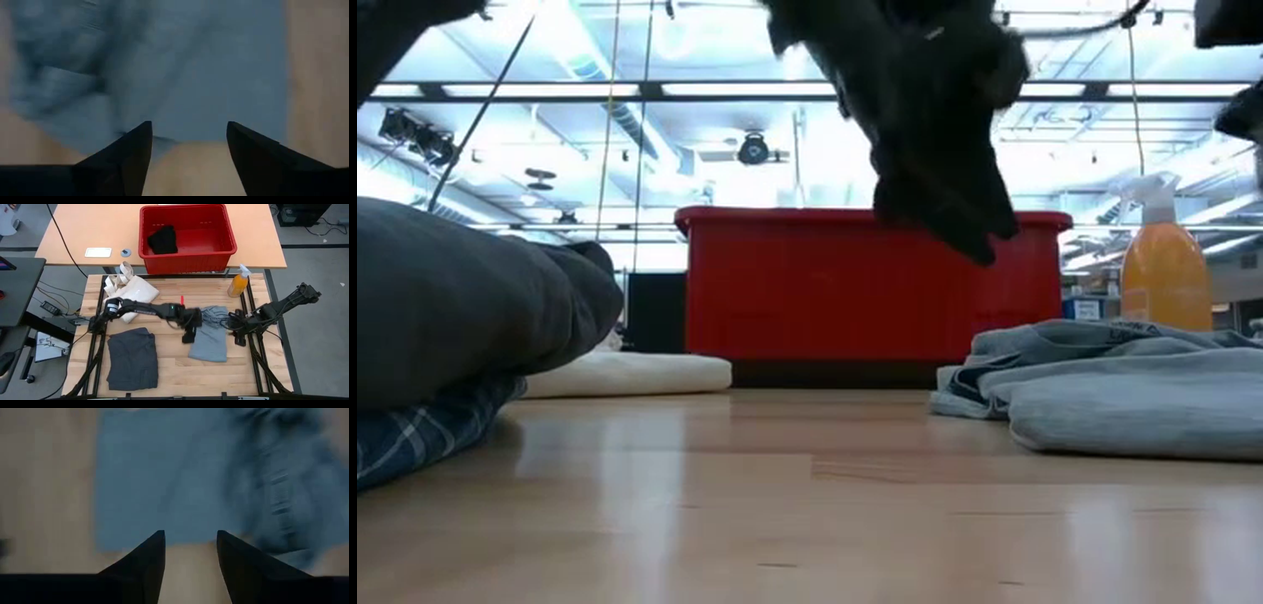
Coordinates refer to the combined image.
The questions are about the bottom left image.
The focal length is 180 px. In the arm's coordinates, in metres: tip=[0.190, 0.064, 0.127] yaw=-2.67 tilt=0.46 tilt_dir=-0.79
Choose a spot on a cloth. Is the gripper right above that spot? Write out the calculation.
Cloth: at (174, 478)
Spot straight below the gripper: (198, 527)
Offset right in the image: about -0.032 m
Offset up in the image: about 0.068 m
Image right, in the arm's axes = (cos(yaw), sin(yaw)) = (cos(-2.67), sin(-2.67)) = (-0.891, -0.454)
Image up, in the arm's axes = (-sin(yaw), cos(yaw)) = (0.454, -0.891)
Move = offset right * image right + offset up * image up = -0.032 * (-0.891, -0.454) + 0.068 * (0.454, -0.891) = (0.059, -0.046) m
New position = tip + move = (0.190, 0.064) + (0.059, -0.046) = (0.249, 0.018) m
Length of the move = sqrt(0.059^2 + (-0.046)^2) = 0.075 m
Lined up (within 0.02 m)? 0.075 >= 0.02, so no
